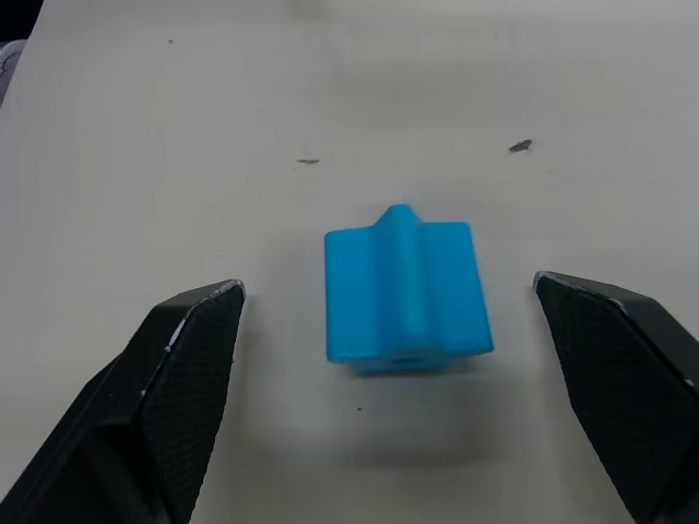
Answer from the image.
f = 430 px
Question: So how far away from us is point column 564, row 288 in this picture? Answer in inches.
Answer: 3.4 in.

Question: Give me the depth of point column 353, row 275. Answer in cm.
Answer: 8.4 cm.

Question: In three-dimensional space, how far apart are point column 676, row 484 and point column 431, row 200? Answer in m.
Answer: 0.073 m.

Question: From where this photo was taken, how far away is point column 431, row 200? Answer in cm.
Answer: 11.0 cm.

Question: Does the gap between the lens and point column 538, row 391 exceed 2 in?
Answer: Yes.

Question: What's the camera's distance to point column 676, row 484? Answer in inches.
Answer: 2.4 in.

